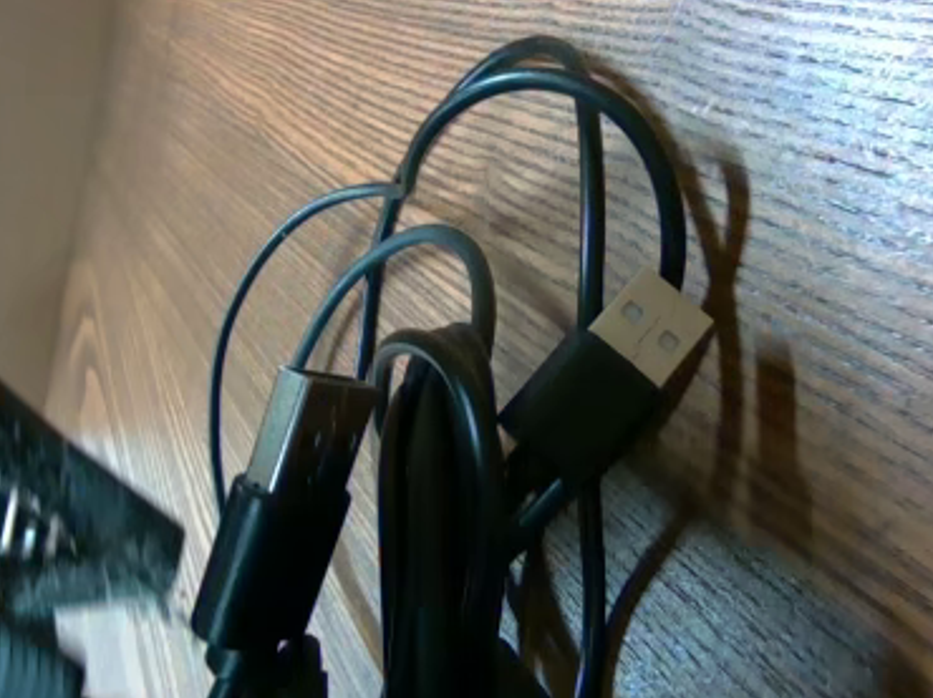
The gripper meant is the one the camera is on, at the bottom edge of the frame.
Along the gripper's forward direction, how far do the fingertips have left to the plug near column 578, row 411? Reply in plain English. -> The axial distance from the jaws to the plug near column 578, row 411 is 2.0 cm.
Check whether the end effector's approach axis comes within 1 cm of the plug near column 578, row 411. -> nope
